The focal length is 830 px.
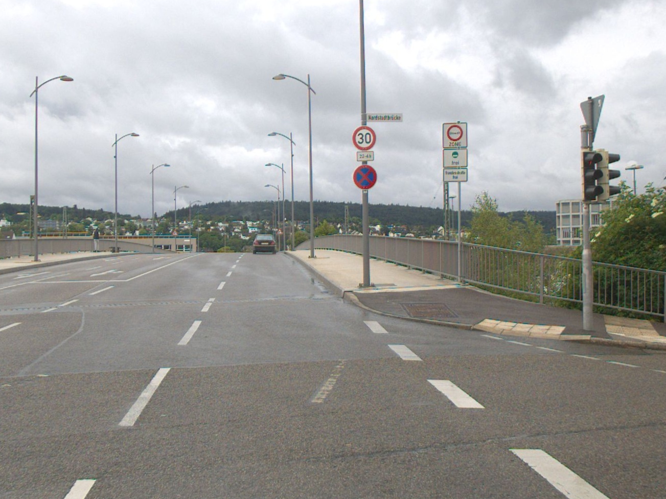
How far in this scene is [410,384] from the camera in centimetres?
886

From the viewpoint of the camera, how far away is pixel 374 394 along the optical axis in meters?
8.47

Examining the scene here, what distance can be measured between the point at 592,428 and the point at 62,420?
448 centimetres

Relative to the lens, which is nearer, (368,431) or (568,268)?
(368,431)

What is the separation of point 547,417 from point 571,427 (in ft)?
1.41

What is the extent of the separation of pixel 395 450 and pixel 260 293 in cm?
1496

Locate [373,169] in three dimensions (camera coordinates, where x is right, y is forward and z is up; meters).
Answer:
(0.97, 20.17, 1.86)

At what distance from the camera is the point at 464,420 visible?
7.29 m

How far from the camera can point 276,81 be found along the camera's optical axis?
40658 millimetres

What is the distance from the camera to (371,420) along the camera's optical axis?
7.25 meters

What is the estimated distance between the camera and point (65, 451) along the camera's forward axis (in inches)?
232

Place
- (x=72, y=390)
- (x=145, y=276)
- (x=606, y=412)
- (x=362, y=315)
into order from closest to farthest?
1. (x=606, y=412)
2. (x=72, y=390)
3. (x=362, y=315)
4. (x=145, y=276)

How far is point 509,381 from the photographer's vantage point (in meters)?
9.35

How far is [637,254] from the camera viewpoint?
1827cm

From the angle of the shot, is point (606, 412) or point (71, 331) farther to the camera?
point (71, 331)

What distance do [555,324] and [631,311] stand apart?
137 inches

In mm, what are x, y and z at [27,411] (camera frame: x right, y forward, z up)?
(-2712, 7180, -1370)

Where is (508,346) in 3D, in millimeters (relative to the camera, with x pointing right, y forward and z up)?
(2606, 12473, -1370)

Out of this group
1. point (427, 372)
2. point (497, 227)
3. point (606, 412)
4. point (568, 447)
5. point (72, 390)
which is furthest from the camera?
point (497, 227)

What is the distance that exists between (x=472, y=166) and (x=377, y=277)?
5.12m

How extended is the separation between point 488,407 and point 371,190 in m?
12.7

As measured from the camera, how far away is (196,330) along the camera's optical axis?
13379mm

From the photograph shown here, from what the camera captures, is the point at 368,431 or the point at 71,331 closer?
the point at 368,431
